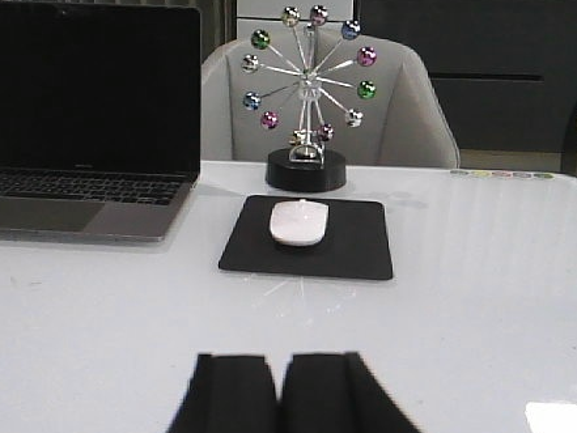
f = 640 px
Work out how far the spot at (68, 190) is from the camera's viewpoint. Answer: approx. 754 millimeters
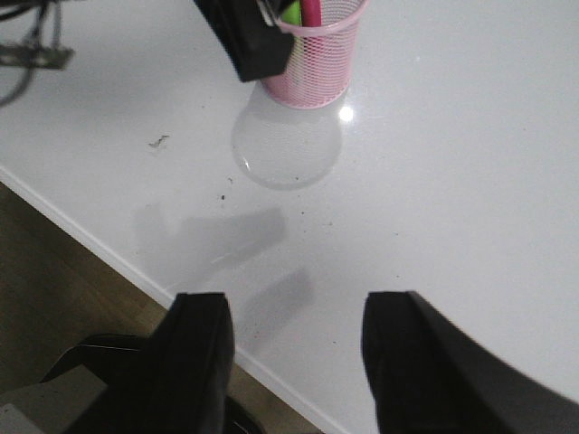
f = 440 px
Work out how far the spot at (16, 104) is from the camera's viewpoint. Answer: approx. 391 millimeters
